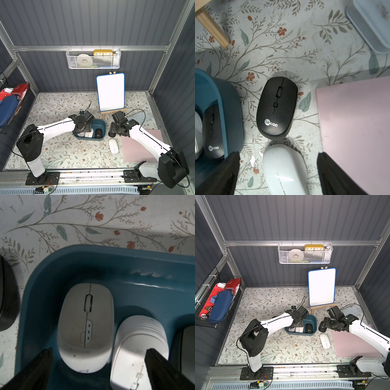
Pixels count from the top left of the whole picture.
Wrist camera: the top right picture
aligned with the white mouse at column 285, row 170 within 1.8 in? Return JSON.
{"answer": false}

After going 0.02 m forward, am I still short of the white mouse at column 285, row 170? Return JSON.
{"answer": true}

